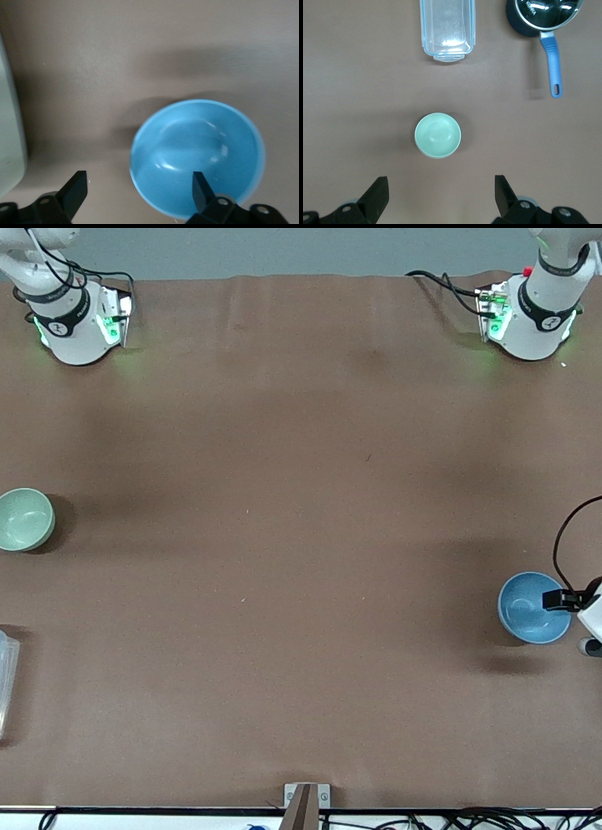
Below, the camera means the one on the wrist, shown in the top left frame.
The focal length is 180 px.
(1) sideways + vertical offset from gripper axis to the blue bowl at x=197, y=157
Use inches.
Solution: 2.6 inches right; 0.1 inches up
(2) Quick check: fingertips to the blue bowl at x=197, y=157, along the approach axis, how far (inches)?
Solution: 2.3 inches
